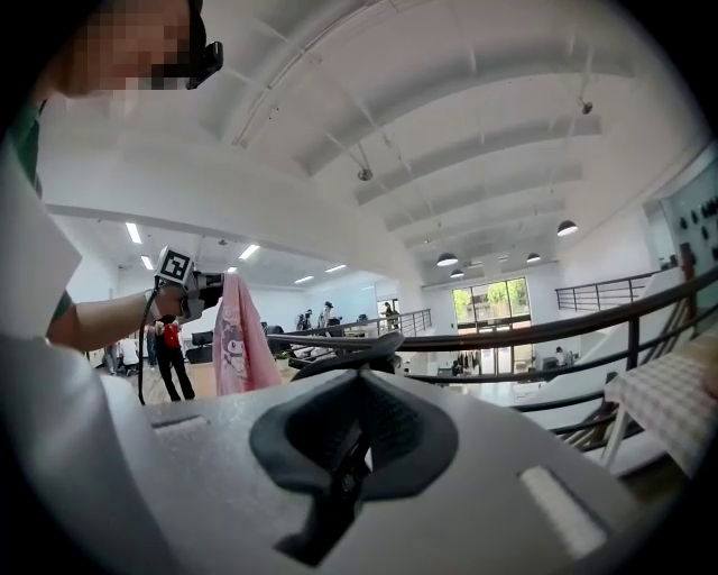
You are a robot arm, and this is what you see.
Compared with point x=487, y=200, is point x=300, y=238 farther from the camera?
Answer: No.
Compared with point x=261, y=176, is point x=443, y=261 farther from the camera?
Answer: Yes.
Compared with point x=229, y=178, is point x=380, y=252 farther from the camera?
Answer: Yes.
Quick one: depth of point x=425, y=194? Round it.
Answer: ~3.9 m.
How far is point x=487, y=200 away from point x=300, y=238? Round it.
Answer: ~4.8 m.
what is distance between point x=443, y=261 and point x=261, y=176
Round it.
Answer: ~4.3 m.
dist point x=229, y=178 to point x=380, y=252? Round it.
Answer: ~3.9 m.
